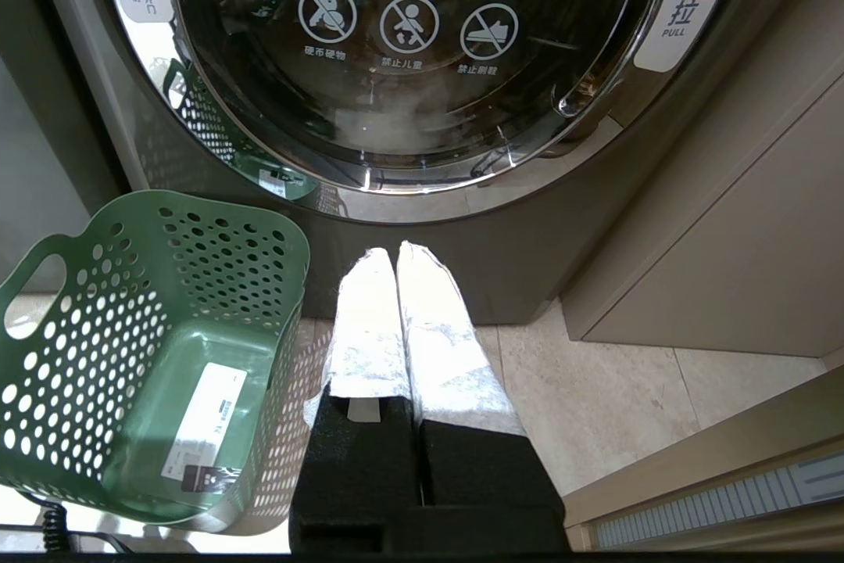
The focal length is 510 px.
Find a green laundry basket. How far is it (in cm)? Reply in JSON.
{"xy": [165, 331], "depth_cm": 81.2}
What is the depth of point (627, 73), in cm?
46.9
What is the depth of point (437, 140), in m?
0.554
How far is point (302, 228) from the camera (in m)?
0.665
